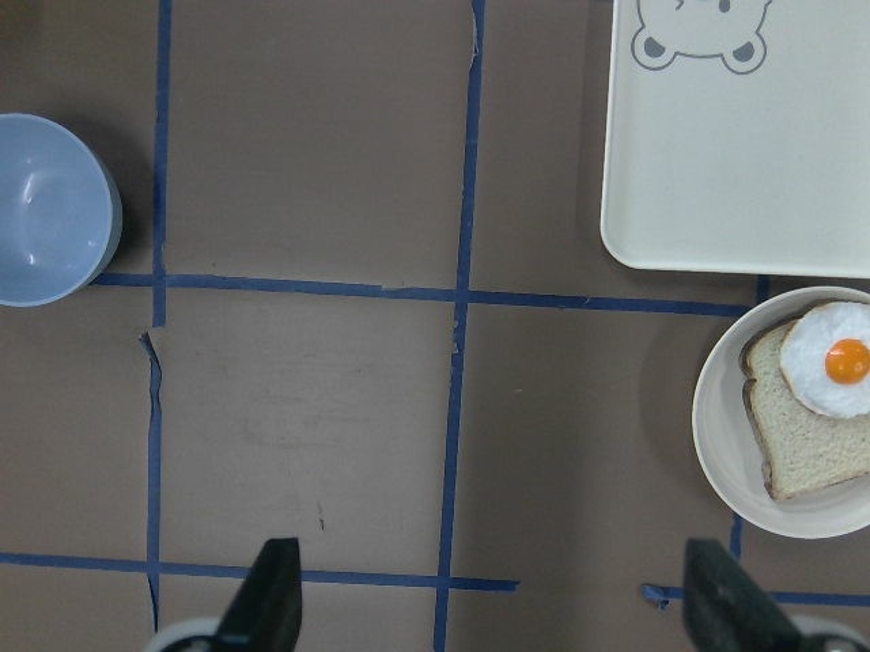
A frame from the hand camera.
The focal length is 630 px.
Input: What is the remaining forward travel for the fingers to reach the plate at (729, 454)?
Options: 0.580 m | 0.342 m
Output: 0.342 m
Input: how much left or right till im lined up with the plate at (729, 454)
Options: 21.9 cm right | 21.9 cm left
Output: 21.9 cm right
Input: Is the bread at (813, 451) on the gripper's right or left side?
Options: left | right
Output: right
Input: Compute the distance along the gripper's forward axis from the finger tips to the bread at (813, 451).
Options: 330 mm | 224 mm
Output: 330 mm
